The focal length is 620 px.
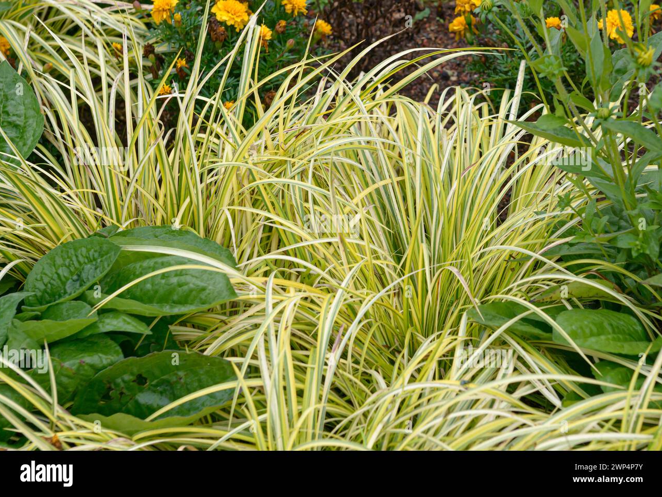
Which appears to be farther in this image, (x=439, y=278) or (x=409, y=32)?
(x=409, y=32)

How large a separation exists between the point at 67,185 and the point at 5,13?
906 millimetres

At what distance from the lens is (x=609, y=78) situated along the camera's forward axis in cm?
135

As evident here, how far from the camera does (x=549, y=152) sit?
1.82 metres

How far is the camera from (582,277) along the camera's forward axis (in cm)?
150

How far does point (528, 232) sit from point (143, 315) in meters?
1.03

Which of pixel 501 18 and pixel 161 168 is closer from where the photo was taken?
pixel 161 168

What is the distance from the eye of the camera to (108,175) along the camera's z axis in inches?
71.2

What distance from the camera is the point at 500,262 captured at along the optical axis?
1675 mm

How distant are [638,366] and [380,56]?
205 centimetres

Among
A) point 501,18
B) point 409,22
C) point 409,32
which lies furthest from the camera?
point 409,32

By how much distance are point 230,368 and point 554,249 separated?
876mm

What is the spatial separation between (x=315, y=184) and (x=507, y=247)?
0.70 m

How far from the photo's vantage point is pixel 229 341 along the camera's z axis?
4.81 feet

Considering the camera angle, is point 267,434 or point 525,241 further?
point 525,241

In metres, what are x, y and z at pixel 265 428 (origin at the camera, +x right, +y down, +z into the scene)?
(-0.14, 0.39, 1.34)

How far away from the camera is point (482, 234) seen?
1810 mm

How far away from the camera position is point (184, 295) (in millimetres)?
1378

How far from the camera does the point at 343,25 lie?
10.0 feet

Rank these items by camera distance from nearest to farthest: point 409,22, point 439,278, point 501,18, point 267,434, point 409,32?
point 267,434, point 439,278, point 409,22, point 501,18, point 409,32

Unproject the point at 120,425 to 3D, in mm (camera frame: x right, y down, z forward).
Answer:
(-424, 355, 1240)

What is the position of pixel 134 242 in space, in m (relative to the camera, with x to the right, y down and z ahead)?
(-0.48, -0.02, 1.50)

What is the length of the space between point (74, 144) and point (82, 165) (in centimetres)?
22
